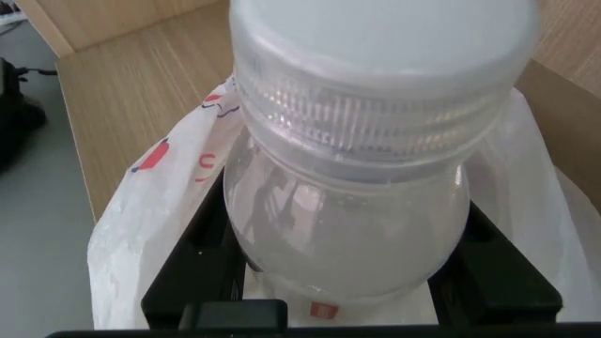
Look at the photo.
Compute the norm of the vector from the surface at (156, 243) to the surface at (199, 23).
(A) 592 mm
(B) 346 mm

(B) 346 mm

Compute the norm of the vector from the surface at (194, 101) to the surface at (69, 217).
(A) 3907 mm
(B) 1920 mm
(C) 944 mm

(C) 944 mm

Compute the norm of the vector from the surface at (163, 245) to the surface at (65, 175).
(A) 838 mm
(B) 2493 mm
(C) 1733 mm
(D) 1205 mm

(D) 1205 mm

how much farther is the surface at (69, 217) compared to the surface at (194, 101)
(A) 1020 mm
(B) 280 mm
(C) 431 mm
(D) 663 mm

(D) 663 mm

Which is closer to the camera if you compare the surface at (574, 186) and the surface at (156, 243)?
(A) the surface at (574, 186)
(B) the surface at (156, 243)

(B) the surface at (156, 243)

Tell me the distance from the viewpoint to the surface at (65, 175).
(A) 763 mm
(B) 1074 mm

(B) 1074 mm

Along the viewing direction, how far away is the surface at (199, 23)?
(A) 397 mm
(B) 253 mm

(A) 397 mm

